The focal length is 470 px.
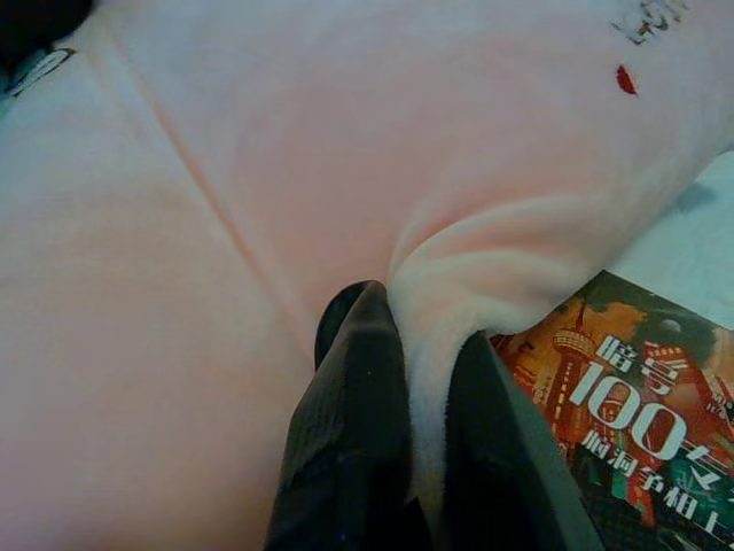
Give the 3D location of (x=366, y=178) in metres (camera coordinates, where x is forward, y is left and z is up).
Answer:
(0.117, 0.000, 0.023)

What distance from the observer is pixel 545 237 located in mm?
106

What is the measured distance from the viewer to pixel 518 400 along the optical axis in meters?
0.062

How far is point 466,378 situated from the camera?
6.3 cm

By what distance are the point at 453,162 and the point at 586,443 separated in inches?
5.48

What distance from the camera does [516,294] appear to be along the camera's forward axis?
0.316ft

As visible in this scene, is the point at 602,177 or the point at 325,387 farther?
the point at 602,177

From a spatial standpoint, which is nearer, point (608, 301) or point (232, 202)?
point (232, 202)

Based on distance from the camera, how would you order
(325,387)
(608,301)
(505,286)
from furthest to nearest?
(608,301), (505,286), (325,387)

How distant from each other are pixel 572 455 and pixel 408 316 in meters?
0.149

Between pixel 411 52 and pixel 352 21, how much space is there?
0.019 m

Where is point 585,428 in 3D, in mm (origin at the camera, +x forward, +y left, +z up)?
(192, -91, -64)

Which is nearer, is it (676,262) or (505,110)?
(505,110)

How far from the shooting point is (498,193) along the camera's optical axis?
11.1cm

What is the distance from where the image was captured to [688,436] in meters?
0.189

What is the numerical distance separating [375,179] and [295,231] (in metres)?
0.024

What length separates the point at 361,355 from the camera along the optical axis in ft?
0.213

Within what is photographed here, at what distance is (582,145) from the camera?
0.393ft

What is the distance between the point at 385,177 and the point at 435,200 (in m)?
0.015

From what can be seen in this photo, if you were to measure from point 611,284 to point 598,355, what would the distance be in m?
0.045

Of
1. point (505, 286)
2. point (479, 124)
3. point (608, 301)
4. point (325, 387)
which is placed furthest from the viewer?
point (608, 301)

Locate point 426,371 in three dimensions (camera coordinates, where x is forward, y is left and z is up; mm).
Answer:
(66, -9, -14)

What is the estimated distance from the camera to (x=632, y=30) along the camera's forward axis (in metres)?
0.137
